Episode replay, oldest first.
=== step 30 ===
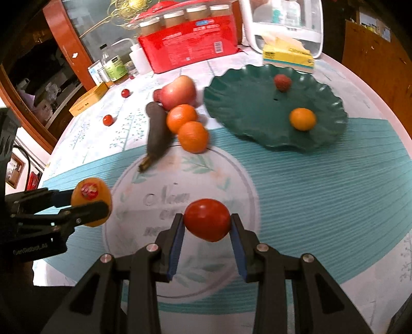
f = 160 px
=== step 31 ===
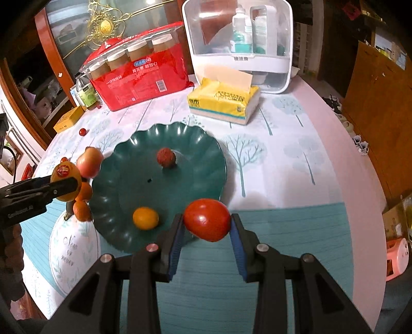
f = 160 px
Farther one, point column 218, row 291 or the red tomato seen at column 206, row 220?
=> Point column 218, row 291.
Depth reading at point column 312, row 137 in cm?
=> 25.9 centimeters.
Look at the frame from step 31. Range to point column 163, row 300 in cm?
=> 15.3 centimeters.
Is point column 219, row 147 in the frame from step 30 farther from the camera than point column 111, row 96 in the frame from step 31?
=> No.
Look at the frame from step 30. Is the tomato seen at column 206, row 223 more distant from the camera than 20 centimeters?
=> No.
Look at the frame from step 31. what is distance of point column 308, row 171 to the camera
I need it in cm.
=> 22.3 centimeters.
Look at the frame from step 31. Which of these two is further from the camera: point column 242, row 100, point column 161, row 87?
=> Point column 161, row 87.
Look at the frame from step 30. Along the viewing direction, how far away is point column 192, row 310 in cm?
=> 11.3 centimeters.
